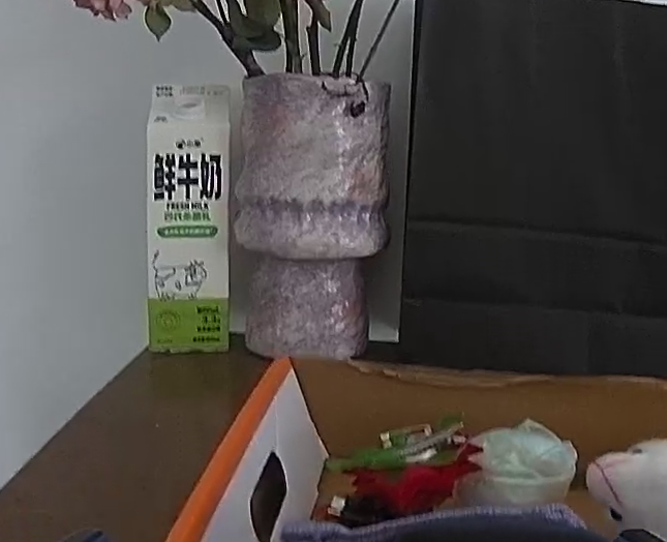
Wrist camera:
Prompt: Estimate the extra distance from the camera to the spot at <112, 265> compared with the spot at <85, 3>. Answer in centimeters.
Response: 26.2

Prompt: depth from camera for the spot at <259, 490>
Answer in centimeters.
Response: 32.8

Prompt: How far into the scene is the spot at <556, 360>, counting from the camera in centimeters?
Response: 62.3

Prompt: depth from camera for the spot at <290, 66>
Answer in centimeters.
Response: 61.0

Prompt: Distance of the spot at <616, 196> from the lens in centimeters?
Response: 59.8

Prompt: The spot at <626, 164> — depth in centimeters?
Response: 59.3

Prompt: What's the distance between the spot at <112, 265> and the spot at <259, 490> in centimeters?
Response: 49.3

